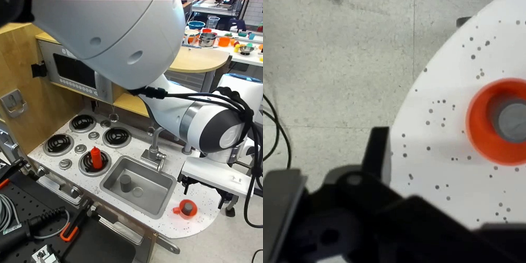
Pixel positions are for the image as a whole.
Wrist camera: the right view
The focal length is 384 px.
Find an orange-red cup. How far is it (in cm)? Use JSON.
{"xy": [514, 153], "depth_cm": 26.7}
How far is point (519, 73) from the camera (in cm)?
28.6
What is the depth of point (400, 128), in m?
0.30
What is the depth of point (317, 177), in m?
0.91
